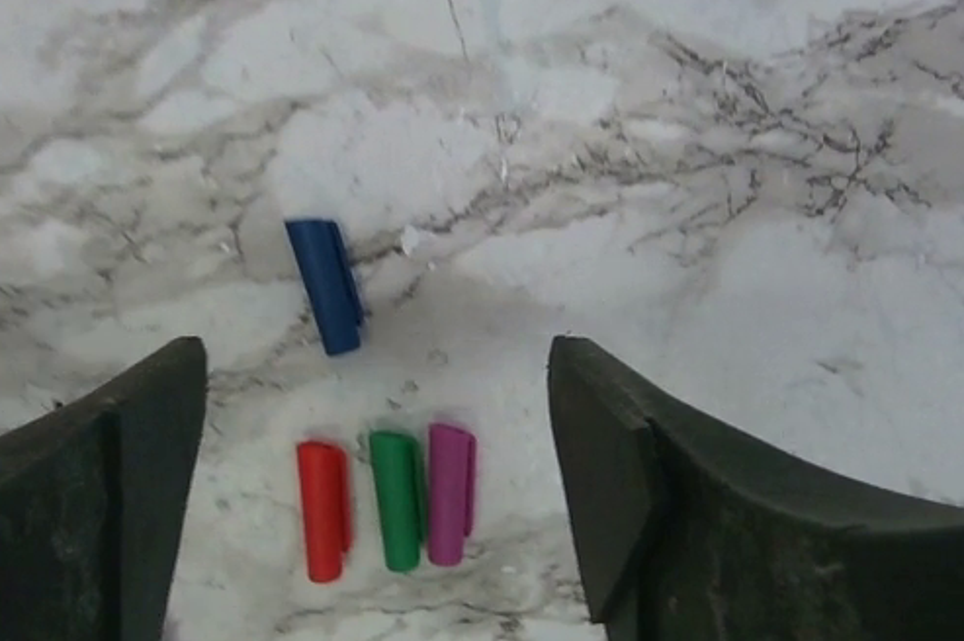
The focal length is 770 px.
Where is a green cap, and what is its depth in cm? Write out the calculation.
Position in the image: (394, 450)
Opposite edges: (392, 430), (412, 567)
Size in the image = √((412 − 392)² + (567 − 430)²) = 138 px
True size ≈ 4.2 cm
Distance from the camera = focal length × true size / size in the image = 770 × 4.2 / 138 = 23.4 cm
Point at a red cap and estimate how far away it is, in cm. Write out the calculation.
Position in the image: (319, 460)
Opposite edges: (320, 439), (332, 579)
Size in the image = √((332 − 320)² + (579 − 439)²) = 141 px
True size ≈ 4.2 cm
Distance from the camera = focal length × true size / size in the image = 770 × 4.2 / 141 = 22.9 cm
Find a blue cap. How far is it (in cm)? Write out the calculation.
Position in the image: (319, 249)
Opposite edges: (310, 219), (351, 350)
Size in the image = √((351 − 310)² + (350 − 219)²) = 137 px
True size ≈ 4.0 cm
Distance from the camera = focal length × true size / size in the image = 770 × 4.0 / 137 = 22.5 cm
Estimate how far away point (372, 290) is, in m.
0.23
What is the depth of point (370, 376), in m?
0.23
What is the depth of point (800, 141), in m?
0.23
